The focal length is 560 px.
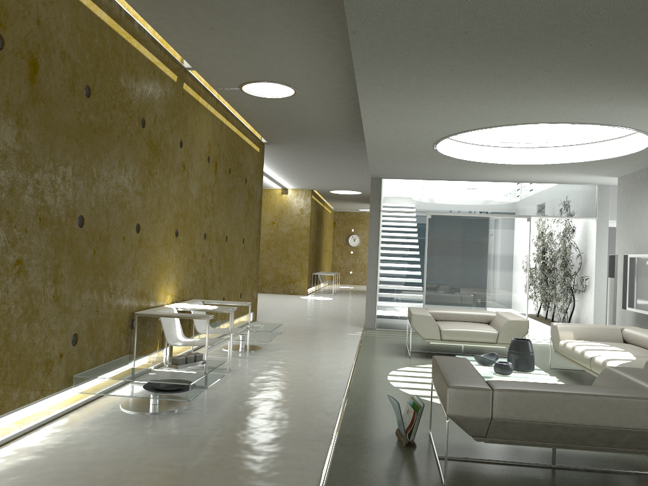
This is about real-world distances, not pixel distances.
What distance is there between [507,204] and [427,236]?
4.95ft

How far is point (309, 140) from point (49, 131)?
646cm

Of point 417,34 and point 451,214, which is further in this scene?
point 451,214

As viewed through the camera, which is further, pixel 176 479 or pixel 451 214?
pixel 451 214

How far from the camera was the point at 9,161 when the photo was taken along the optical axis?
345 centimetres

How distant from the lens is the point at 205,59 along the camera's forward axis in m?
5.96

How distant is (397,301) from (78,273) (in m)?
6.57

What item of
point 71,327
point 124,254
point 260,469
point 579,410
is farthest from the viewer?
point 124,254

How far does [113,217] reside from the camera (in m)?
4.80

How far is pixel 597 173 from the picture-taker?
8.51 m

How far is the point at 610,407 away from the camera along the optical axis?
304 centimetres

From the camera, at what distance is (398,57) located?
3.99m

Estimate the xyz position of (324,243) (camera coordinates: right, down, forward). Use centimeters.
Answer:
(4, 1, 2203)

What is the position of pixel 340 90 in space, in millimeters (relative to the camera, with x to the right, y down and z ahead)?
(197, -1870, 6868)

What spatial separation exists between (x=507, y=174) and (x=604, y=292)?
273 centimetres

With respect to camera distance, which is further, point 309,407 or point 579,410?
point 309,407

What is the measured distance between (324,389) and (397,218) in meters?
5.19

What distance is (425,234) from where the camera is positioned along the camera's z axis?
9.95 meters

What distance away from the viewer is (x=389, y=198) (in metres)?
10.0

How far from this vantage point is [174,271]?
6.27 metres

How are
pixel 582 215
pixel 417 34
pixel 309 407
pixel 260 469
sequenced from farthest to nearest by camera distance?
pixel 582 215, pixel 309 407, pixel 417 34, pixel 260 469

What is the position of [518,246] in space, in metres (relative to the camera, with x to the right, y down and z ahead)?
(3.38, 0.06, 9.74)

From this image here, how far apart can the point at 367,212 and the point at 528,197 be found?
1546 centimetres
